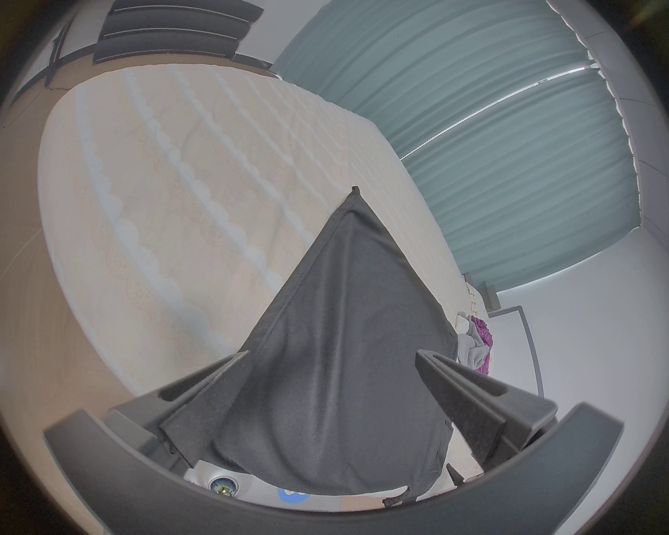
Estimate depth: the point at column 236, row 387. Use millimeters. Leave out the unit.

75

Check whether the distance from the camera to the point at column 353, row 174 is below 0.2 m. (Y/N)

N

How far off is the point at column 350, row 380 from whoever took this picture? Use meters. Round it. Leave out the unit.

0.19

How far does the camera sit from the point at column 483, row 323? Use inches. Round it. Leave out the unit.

26

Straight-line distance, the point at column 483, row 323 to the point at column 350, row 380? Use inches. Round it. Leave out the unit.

33

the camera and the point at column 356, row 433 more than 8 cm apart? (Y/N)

Y

